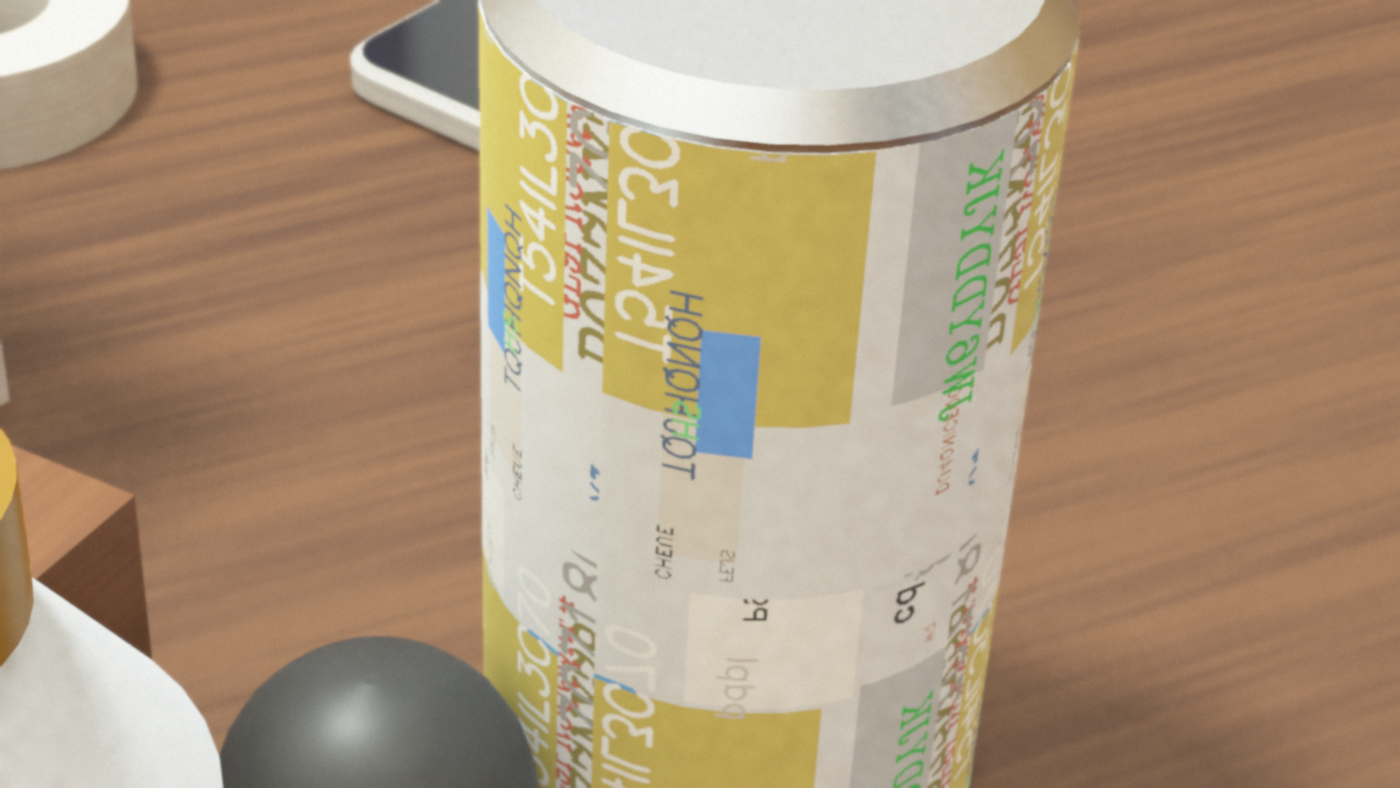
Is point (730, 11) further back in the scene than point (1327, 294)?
No
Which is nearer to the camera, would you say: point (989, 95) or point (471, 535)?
Point (989, 95)
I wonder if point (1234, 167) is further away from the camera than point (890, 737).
Yes
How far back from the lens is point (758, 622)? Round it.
30cm
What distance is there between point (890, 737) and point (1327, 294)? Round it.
18cm
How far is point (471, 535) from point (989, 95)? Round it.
15cm
